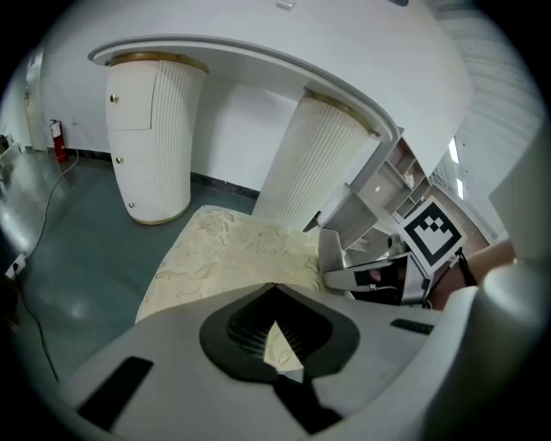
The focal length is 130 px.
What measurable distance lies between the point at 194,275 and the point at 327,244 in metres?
0.20

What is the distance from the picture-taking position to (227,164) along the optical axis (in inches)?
33.04

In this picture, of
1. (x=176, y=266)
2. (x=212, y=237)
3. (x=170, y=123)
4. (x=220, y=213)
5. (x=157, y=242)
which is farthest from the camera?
(x=157, y=242)

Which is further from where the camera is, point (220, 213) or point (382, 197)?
point (382, 197)

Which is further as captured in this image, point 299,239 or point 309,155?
point 309,155

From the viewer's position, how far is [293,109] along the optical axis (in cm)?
62.5

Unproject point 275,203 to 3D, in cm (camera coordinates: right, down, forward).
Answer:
(0.3, -6.9, 52.5)

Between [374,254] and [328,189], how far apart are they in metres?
1.22

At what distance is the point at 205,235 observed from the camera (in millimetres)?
185

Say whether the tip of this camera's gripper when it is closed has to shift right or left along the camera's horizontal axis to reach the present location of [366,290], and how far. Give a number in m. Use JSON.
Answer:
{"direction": "right", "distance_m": 0.106}

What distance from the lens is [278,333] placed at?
128 mm

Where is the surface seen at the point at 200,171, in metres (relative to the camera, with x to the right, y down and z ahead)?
(-0.551, -0.359, 0.849)

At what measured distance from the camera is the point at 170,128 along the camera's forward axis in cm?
33.4

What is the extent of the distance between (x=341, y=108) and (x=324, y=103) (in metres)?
0.05

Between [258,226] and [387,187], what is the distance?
138.3 centimetres

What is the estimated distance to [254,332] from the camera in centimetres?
7.2

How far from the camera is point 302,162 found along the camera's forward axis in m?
0.40

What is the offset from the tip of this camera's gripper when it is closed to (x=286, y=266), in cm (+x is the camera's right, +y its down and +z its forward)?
(1.0, 2.0, 9.1)

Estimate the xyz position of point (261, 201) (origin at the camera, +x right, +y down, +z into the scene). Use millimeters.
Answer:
(-63, -89, 589)

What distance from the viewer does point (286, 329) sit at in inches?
3.34

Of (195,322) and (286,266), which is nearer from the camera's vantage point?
(195,322)

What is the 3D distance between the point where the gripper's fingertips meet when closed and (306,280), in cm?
10.4

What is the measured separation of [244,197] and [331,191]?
734 millimetres

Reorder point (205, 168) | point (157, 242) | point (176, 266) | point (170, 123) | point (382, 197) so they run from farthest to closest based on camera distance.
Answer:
point (382, 197) → point (205, 168) → point (157, 242) → point (170, 123) → point (176, 266)

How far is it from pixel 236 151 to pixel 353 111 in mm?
719

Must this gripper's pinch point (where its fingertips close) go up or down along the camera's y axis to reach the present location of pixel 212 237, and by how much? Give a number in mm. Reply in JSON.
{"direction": "up", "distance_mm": 28}

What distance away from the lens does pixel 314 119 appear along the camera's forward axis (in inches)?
12.39
